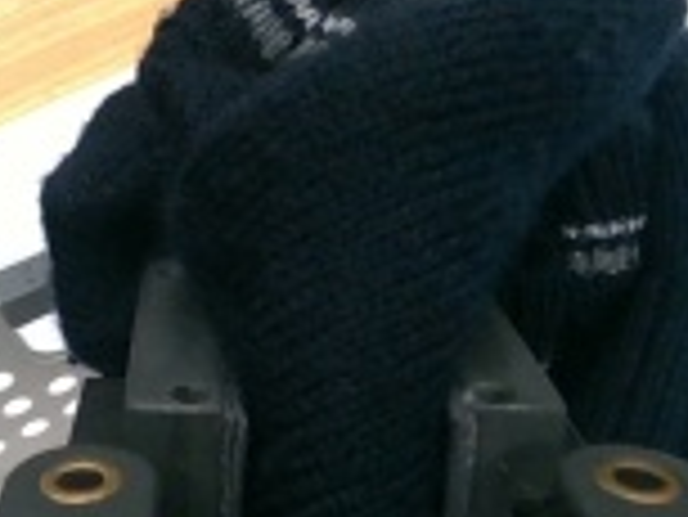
Estimate the distance that separates the spot at (541, 249) and the spot at (240, 438). I need it in inches. A rough figure will do. Answer in a sentence.
Answer: The Euclidean distance from the spot at (541, 249) to the spot at (240, 438) measures 2 in.
Which of the spot at (645, 505) or the spot at (685, 276) is the shorter distance from the camera? Answer in a sentence.
Answer: The nearer to the camera, of the spot at (645, 505) and the spot at (685, 276), is the spot at (645, 505).
From the camera's point of view, is the spot at (519, 294) or the spot at (559, 33) farther away? Answer in a sentence.
Answer: As for the spot at (559, 33) and the spot at (519, 294), the farther away is the spot at (519, 294).
Tell me which of the spot at (523, 298) and the spot at (240, 438) is more distant from the lens. Answer in a sentence.
Answer: Checking the spot at (523, 298) against the spot at (240, 438), the farther from the camera turns out to be the spot at (523, 298).
Along the viewing direction, how far away is the spot at (541, 249) (inches)? A rough figure will do. Answer in a sentence.
Answer: The distance from the camera to the spot at (541, 249) is 4 in.
